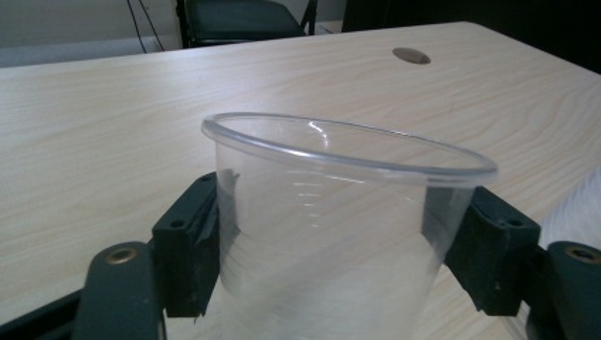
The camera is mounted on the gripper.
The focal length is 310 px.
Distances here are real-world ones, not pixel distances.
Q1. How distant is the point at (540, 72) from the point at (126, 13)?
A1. Around 129 centimetres.

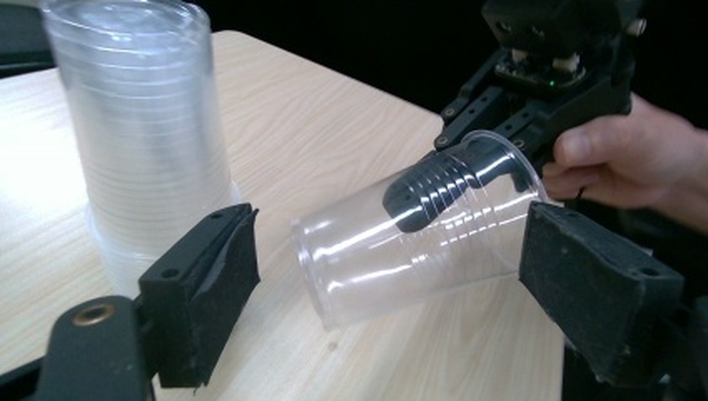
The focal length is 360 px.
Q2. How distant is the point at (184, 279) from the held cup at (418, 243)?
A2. Around 10 centimetres.

